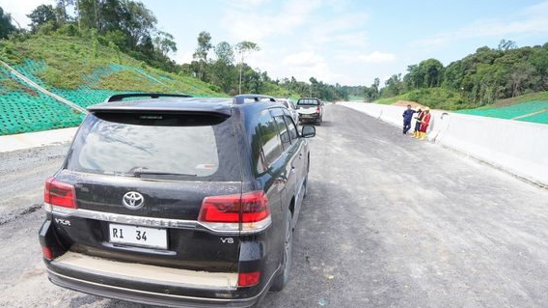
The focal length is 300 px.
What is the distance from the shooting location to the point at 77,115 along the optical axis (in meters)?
13.6

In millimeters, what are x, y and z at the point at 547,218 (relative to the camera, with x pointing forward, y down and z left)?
(4975, 1044, -4431)

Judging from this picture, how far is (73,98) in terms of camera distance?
53.6 ft

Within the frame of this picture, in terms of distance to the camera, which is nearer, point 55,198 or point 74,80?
point 55,198

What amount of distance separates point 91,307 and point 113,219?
113 centimetres

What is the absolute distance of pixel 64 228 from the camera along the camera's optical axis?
232cm

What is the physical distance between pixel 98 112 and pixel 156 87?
2830 cm

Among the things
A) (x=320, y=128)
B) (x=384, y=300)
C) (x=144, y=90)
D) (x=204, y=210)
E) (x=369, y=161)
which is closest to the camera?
(x=204, y=210)

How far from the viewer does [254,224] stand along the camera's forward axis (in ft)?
6.85

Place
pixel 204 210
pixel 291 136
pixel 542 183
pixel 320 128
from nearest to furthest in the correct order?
1. pixel 204 210
2. pixel 291 136
3. pixel 542 183
4. pixel 320 128

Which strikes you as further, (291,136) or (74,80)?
(74,80)

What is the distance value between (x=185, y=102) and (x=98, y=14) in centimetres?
7382

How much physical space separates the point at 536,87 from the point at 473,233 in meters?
85.2

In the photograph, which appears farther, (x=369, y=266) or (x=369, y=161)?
(x=369, y=161)

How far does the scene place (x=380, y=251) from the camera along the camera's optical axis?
3787 millimetres

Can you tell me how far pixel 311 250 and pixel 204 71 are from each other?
74548 millimetres

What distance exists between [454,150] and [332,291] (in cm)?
1057

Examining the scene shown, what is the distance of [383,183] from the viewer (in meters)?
6.68

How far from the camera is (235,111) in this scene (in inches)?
90.0

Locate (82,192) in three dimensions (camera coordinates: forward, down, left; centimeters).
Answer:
(221, 28, 139)

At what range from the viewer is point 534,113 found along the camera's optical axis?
984 inches

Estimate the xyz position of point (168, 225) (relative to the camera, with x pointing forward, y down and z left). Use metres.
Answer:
(2.09, 0.49, 0.72)

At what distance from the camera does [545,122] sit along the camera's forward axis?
2034 centimetres
